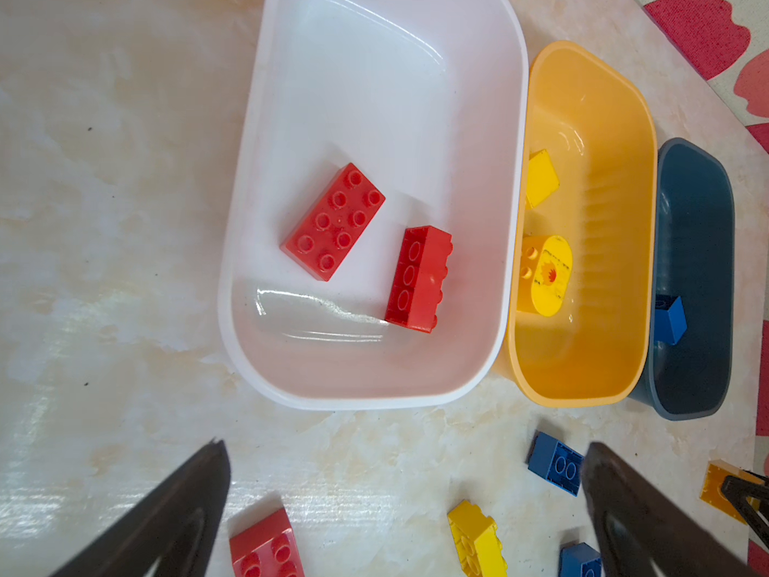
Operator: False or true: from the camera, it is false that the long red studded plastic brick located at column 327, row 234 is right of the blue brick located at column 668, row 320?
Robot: True
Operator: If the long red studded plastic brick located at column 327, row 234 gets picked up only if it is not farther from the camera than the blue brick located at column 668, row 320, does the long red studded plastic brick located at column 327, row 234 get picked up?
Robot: Yes
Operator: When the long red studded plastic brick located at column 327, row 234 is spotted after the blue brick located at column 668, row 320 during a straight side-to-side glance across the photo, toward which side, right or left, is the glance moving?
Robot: Left
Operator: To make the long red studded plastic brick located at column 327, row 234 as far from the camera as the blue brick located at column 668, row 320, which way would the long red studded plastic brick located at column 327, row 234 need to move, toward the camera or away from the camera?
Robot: Away from the camera
